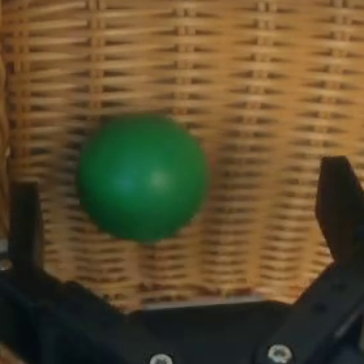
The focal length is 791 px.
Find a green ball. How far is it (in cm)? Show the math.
Position in the image: (144, 175)
Opposite edges: (76, 178), (206, 178)
Span in the image = 206 − 76 = 130 px
Actual span ≈ 4.5 cm
Distance = focal length × actual span / span in the image = 791 × 4.5 / 130 = 27.4 cm
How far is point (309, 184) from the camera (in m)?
0.303
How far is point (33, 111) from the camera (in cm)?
27.8
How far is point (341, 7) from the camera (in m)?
0.260
